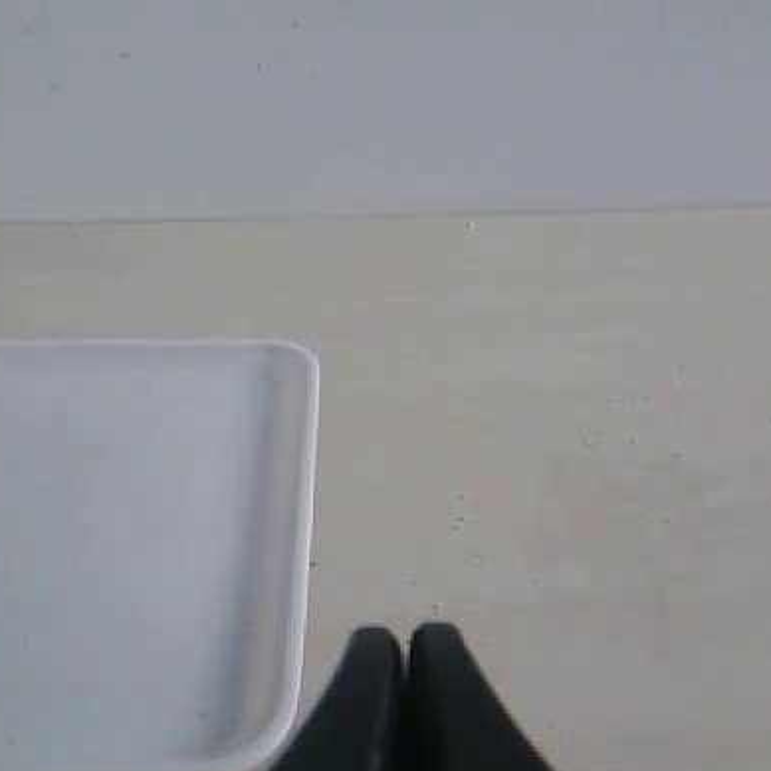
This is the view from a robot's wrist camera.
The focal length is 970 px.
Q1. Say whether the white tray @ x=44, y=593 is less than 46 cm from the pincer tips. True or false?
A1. True.

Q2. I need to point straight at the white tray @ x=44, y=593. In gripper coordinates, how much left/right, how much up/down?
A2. Left: 13.6 cm, down: 11.6 cm.

